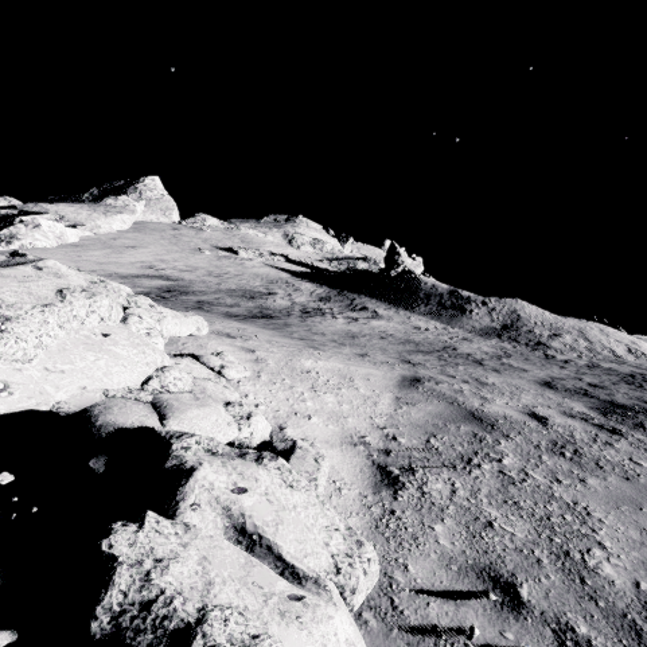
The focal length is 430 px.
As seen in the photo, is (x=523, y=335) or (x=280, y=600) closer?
(x=280, y=600)

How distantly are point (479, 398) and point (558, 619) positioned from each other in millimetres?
4358

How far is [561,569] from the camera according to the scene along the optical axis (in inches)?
106

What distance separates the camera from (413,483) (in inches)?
143

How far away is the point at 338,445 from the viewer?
158 inches

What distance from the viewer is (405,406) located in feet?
18.6

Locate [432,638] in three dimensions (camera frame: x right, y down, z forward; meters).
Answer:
(0.54, 1.55, 2.13)

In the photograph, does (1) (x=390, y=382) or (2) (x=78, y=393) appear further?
(1) (x=390, y=382)

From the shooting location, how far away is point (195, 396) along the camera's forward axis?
3290 millimetres

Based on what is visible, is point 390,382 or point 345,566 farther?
point 390,382

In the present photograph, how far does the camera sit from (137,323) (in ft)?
12.1

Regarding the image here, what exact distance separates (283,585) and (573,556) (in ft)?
7.14

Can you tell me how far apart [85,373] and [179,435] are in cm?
85

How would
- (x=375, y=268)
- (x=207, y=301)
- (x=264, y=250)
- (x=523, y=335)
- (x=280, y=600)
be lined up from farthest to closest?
1. (x=375, y=268)
2. (x=264, y=250)
3. (x=523, y=335)
4. (x=207, y=301)
5. (x=280, y=600)

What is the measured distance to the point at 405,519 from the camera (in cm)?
311

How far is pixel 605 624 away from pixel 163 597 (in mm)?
2308

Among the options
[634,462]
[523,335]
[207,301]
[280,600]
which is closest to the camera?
[280,600]

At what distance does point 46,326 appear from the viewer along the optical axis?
9.07ft

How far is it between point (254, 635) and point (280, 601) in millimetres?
204

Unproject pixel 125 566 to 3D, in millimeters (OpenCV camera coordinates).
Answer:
(-701, 870, 1618)

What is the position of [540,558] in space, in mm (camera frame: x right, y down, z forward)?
(1431, 1548, 2782)

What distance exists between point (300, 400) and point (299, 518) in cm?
257

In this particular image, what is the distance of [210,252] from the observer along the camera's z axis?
37.5m
